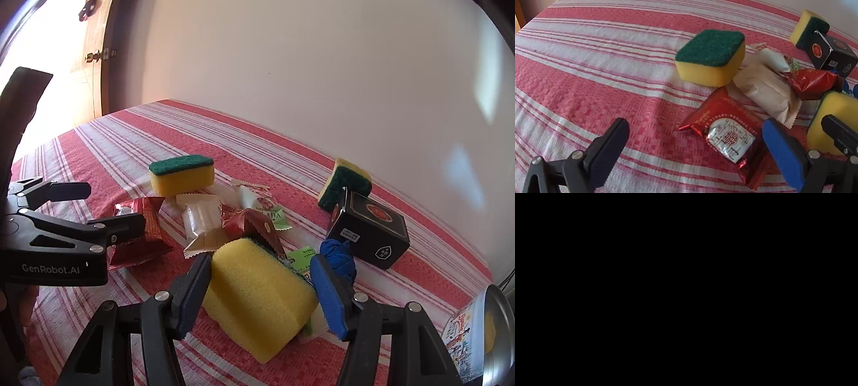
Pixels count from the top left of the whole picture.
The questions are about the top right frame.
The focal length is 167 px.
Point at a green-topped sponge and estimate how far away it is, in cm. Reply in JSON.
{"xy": [711, 57], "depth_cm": 15.7}
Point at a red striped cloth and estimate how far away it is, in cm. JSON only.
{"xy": [591, 60], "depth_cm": 17.6}
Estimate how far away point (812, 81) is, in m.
0.140
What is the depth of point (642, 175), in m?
0.103
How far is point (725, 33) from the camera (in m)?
0.188
